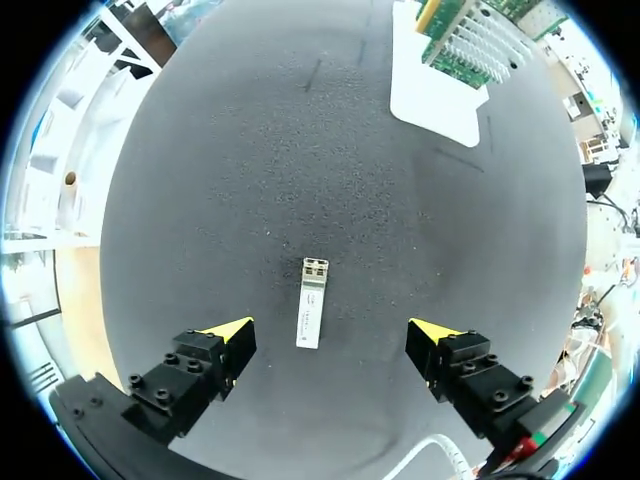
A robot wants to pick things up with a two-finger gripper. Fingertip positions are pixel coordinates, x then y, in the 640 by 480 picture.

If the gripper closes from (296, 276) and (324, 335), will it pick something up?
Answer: No

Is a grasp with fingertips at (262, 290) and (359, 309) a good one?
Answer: Yes

